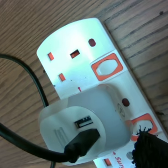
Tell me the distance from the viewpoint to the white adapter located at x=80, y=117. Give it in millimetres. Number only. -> 102
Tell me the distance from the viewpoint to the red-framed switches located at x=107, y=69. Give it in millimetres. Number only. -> 125
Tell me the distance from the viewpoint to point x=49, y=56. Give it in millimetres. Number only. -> 140
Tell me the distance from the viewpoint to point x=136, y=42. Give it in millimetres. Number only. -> 137
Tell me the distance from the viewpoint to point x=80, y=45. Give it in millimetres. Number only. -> 128
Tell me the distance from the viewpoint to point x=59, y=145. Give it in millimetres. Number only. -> 112
